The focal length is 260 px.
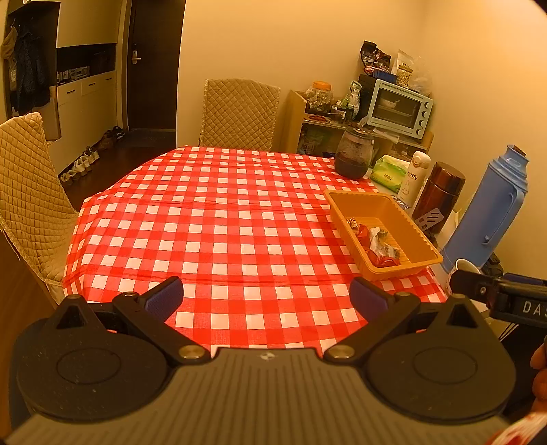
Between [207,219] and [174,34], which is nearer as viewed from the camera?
[207,219]

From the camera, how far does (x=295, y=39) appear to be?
1.318 m

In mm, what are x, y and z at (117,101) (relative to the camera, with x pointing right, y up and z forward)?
(-1921, 1474, 2630)

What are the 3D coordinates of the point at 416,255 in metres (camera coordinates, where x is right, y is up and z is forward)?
(0.356, -0.094, 0.524)

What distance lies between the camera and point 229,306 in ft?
1.286

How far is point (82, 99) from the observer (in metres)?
1.871

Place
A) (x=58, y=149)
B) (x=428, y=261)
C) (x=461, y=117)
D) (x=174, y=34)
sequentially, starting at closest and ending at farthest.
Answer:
(x=428, y=261)
(x=461, y=117)
(x=58, y=149)
(x=174, y=34)

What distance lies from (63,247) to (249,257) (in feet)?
3.000

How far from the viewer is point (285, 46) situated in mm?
1340

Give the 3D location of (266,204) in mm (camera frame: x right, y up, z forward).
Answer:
(-1, 31, 648)

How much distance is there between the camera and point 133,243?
46.5cm

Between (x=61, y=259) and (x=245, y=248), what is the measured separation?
0.856 metres

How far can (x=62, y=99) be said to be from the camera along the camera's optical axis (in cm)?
155.1

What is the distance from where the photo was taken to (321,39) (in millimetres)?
1319

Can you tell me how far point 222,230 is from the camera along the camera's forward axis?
54.3 cm

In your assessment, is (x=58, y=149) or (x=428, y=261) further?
(x=58, y=149)

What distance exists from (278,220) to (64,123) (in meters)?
2.347

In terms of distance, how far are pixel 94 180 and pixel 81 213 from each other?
6.129 feet

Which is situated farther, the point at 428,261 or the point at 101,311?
the point at 428,261

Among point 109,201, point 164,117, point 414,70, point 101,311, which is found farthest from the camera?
point 164,117

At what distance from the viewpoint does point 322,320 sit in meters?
0.392

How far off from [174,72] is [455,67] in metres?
2.929

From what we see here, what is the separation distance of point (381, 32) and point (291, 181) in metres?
1.441
